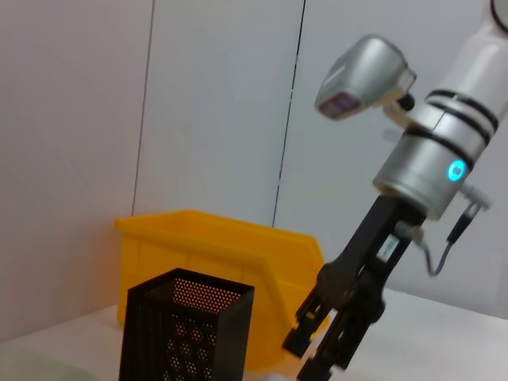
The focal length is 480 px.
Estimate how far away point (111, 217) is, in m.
0.564
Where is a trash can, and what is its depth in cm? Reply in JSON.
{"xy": [213, 246], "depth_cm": 46.4}
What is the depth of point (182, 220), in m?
0.622
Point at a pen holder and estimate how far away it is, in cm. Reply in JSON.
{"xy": [183, 333], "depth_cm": 32.7}
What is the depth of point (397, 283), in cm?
84.7
